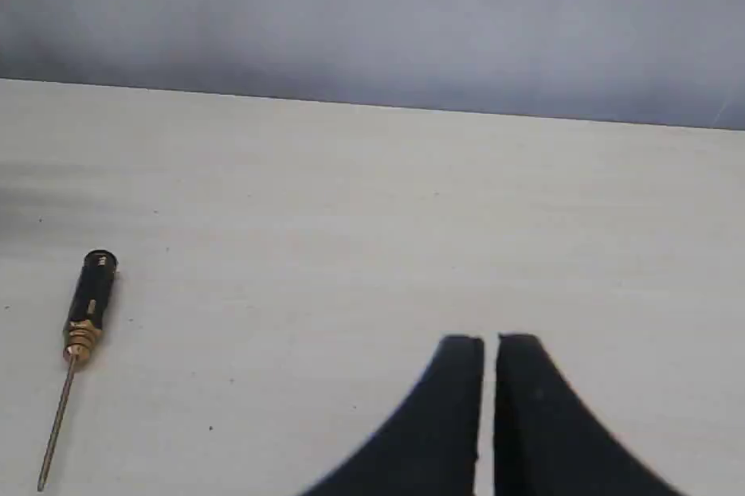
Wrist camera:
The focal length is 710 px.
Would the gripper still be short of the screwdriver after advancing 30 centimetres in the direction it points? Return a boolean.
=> False
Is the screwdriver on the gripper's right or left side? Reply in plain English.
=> The screwdriver? left.
